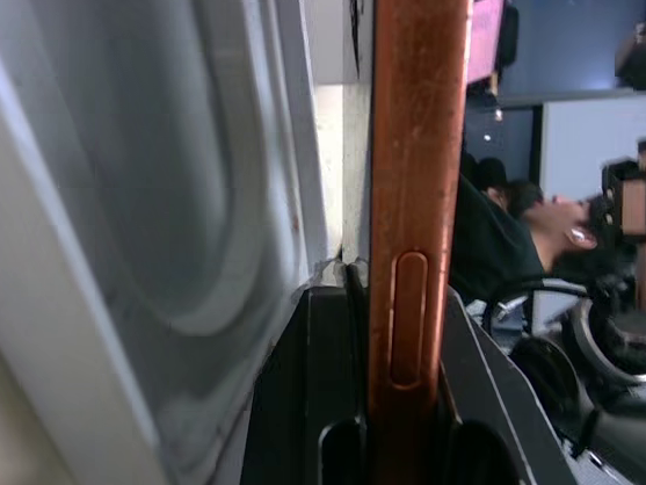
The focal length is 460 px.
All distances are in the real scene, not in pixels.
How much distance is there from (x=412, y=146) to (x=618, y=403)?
0.344 metres

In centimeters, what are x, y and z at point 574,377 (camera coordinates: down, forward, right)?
(9.4, 31.5, 17.5)

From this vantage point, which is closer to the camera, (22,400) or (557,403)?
(22,400)

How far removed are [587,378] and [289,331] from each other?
31.6 cm

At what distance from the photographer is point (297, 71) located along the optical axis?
173 millimetres

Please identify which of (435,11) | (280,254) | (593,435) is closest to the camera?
(435,11)

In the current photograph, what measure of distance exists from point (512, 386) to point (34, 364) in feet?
0.247

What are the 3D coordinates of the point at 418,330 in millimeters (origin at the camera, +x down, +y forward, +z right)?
(11, 57, 12)

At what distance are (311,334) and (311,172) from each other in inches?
5.30

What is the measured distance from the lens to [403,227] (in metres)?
0.056

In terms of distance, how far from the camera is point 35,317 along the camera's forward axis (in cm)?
7.2

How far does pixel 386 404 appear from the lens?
0.060 m

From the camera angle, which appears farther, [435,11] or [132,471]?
[132,471]

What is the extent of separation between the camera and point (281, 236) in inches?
7.09

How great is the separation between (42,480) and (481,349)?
3.14 inches

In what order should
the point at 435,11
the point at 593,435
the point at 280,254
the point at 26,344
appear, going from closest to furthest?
the point at 435,11 → the point at 26,344 → the point at 280,254 → the point at 593,435

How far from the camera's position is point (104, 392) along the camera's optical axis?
0.262 ft

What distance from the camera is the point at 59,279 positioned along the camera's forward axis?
70 millimetres

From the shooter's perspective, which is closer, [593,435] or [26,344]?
[26,344]

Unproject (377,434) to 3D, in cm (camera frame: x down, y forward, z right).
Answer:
(2.6, 6.1, 0.7)

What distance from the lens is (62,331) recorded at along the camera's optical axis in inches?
2.92

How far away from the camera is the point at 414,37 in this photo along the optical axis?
0.172ft

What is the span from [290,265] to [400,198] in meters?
0.140
